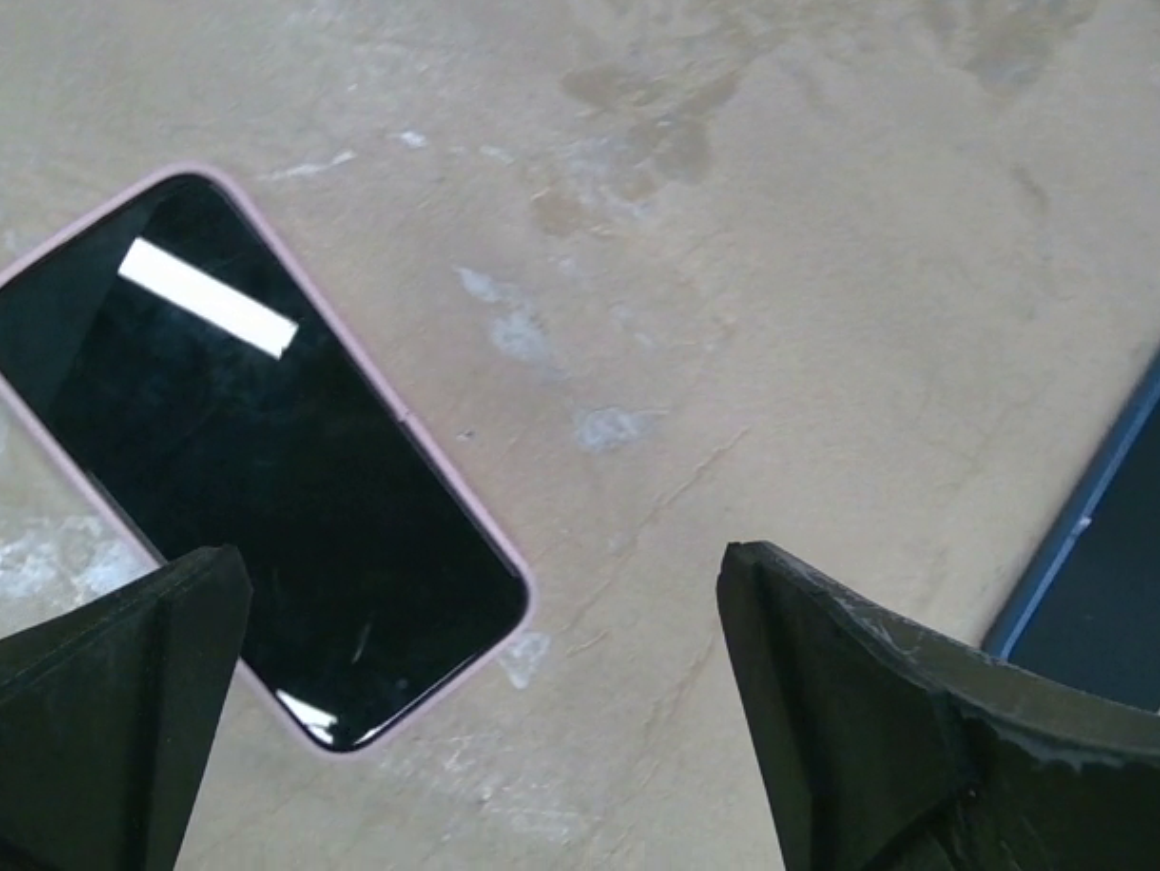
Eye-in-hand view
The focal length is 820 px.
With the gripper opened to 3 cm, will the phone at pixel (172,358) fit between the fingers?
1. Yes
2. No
2
